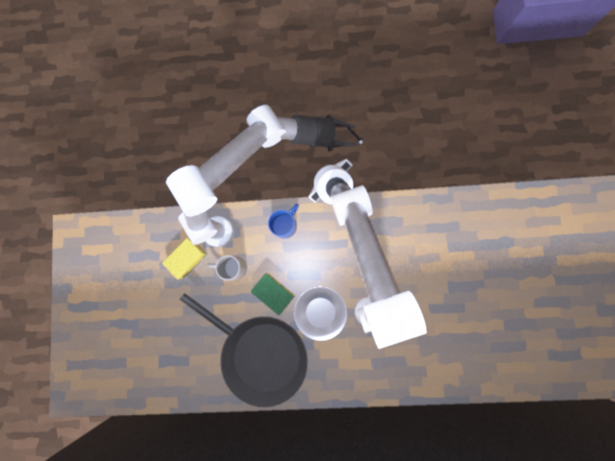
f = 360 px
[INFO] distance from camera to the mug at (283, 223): 106cm
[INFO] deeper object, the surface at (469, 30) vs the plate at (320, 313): the surface at (469, 30)
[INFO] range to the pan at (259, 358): 102cm
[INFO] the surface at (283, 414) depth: 127cm
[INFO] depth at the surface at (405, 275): 102cm
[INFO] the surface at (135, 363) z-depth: 105cm
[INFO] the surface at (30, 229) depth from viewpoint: 202cm
